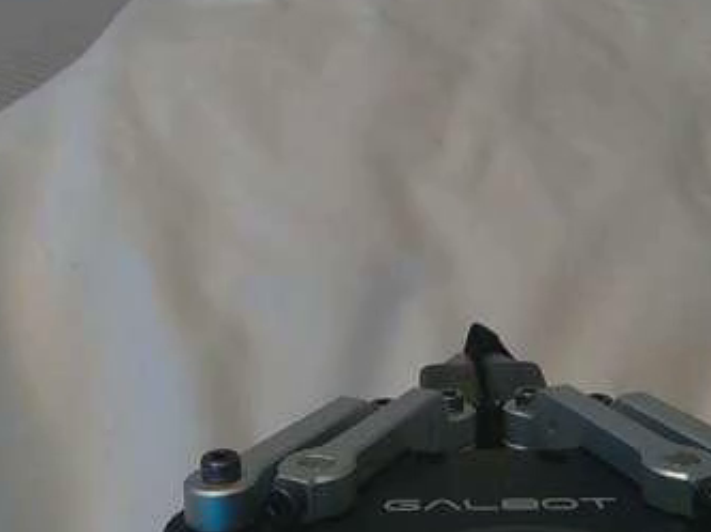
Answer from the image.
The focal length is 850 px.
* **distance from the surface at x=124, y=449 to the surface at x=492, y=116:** 0.235 m
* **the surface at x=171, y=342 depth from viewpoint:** 0.265 m
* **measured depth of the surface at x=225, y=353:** 0.265 m
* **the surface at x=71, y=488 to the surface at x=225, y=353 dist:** 0.058 m
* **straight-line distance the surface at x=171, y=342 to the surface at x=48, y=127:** 0.133 m
